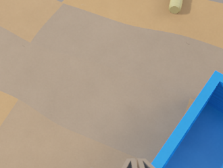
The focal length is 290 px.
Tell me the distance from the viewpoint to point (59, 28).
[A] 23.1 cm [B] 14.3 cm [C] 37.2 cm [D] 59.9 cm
A
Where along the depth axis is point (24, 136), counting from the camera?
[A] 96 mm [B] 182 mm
B
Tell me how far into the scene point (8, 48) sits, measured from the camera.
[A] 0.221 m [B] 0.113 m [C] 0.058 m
A
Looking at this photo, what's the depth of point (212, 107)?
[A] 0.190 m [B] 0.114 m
A
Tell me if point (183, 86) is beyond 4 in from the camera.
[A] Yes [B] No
A
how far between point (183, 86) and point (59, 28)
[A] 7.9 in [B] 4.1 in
B
